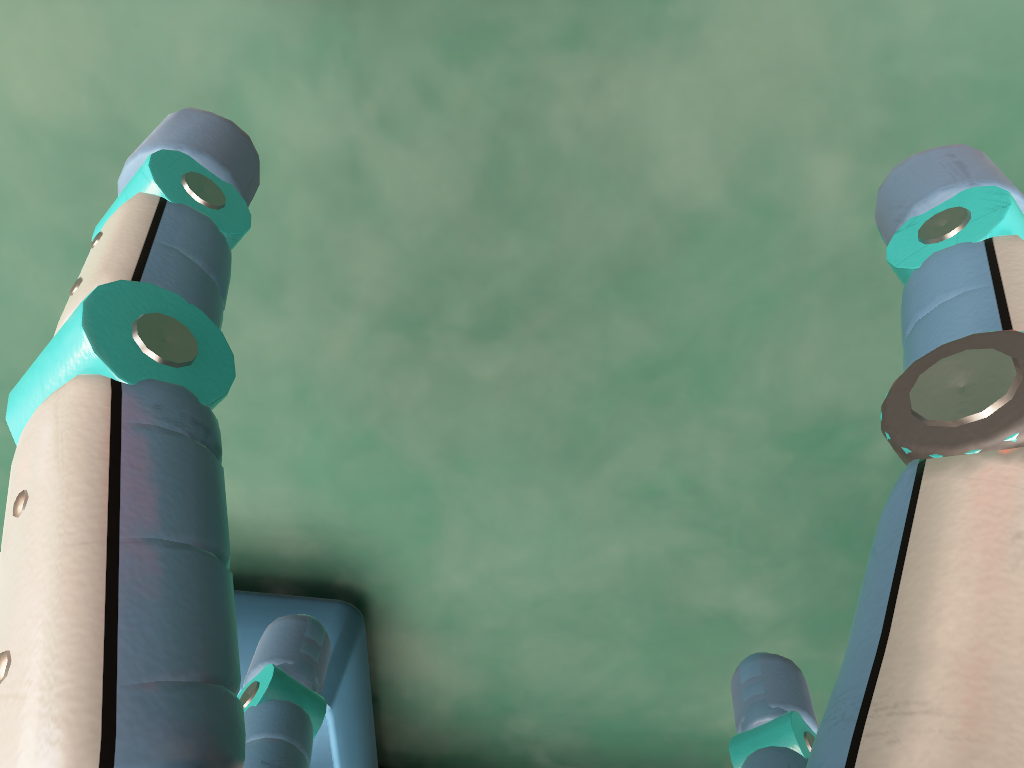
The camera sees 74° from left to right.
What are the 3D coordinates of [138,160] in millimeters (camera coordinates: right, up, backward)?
(-47, 28, -86)

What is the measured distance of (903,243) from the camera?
3.22 inches

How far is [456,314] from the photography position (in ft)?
0.696

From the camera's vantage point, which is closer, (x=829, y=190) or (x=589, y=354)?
(x=829, y=190)

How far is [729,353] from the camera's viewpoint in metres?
0.211

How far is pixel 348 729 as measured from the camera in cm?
25.3

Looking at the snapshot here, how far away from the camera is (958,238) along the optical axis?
2.95 inches

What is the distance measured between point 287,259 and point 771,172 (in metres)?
0.142

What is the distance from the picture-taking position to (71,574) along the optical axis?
0.046 meters

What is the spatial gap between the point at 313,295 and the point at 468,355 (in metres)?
0.052

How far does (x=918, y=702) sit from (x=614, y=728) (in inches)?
11.67

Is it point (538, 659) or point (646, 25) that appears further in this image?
point (538, 659)

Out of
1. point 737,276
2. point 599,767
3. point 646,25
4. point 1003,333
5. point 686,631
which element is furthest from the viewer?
point 599,767

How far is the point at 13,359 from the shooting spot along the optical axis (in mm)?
234

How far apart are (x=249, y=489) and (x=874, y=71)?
23.8 cm

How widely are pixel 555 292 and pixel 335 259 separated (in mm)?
67

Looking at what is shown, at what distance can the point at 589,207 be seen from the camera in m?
0.192

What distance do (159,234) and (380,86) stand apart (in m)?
0.125

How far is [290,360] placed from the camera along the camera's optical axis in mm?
225

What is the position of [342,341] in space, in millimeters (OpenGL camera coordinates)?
(-55, 14, -220)

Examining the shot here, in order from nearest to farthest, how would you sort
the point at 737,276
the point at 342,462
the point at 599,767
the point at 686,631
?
the point at 737,276 < the point at 342,462 < the point at 686,631 < the point at 599,767

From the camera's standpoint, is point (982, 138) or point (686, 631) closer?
point (982, 138)

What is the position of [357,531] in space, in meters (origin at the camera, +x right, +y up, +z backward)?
(-0.059, -0.056, -0.260)
